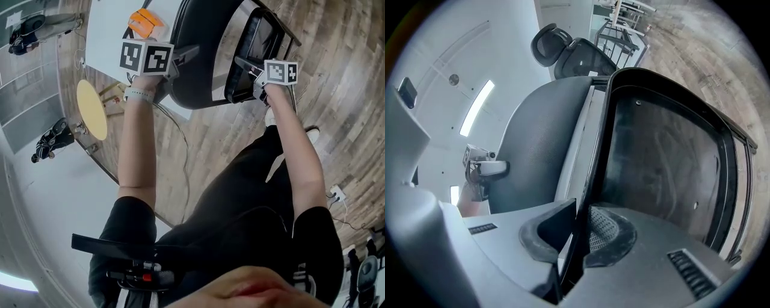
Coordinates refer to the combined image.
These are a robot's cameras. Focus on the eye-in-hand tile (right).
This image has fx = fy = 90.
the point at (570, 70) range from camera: 36 cm
